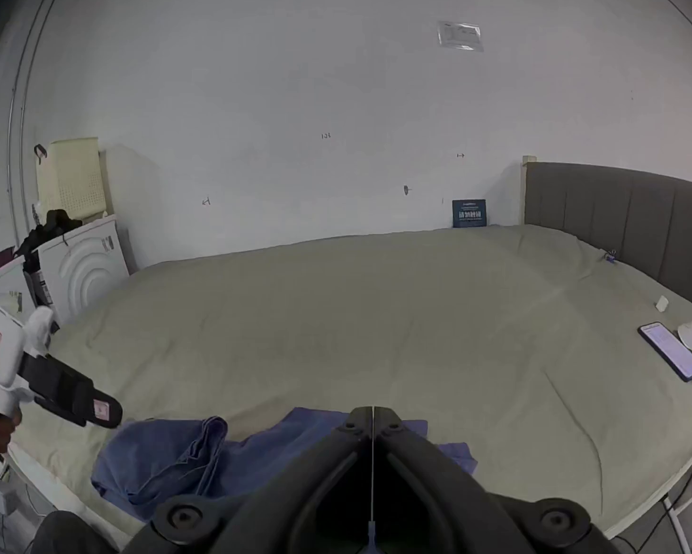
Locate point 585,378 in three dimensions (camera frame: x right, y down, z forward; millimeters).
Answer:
(337, 143, 258)

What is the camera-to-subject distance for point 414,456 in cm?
6.6

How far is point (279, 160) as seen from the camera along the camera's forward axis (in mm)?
1153

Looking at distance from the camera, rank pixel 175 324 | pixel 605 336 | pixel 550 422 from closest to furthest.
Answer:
pixel 550 422
pixel 605 336
pixel 175 324

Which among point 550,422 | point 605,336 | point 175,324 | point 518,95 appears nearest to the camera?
point 550,422

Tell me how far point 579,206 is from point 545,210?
0.715 feet

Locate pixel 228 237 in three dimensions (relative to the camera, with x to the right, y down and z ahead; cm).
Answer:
(-59.6, -20.4, 128.7)

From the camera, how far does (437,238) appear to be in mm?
998

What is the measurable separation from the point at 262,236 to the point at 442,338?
42.46 inches

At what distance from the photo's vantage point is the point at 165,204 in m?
1.23

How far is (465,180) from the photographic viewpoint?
1.14 metres

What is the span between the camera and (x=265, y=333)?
50.0 centimetres

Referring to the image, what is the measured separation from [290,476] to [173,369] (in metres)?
0.48

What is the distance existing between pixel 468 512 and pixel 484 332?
422 mm

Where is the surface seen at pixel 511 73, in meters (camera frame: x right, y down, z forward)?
(0.783, -1.038, 0.916)

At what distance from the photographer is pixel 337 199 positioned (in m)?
1.21

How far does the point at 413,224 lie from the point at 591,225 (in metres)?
0.78

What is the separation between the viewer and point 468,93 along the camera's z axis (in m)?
0.99

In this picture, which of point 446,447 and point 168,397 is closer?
point 446,447

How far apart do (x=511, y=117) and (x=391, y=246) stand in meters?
0.93

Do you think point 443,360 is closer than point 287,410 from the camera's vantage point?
No

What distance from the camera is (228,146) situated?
112.9 cm

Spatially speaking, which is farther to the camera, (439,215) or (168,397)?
(439,215)
